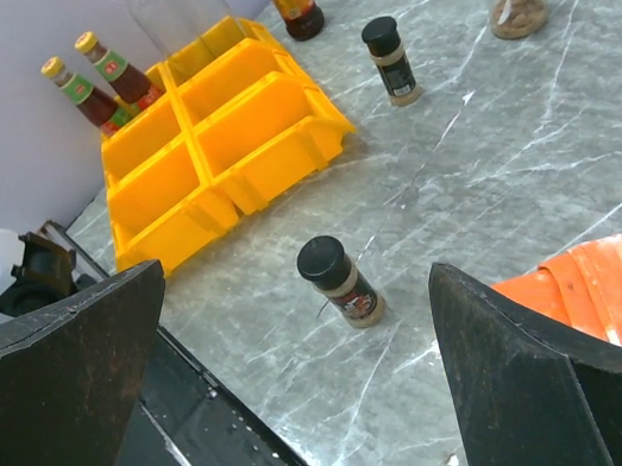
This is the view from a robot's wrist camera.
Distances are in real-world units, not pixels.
Distance between point x=287, y=68 and point x=142, y=67 please

313 millimetres

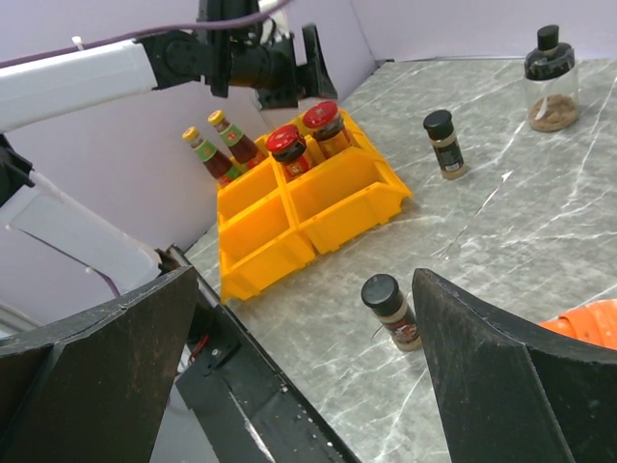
Distance between point x=341, y=394 and point x=535, y=177 please

389 millimetres

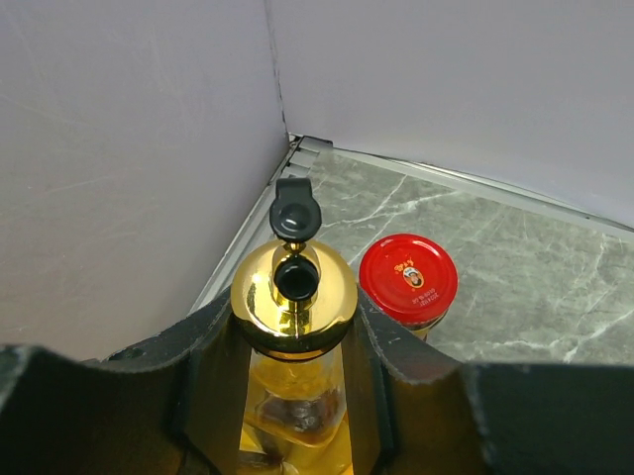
Distance between point x=391, y=348 and point x=153, y=440 please

48 millimetres

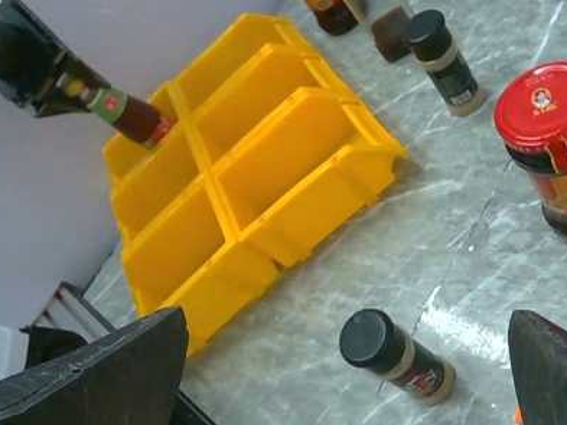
Distance between point x=31, y=306 and point x=62, y=347 please

330 millimetres

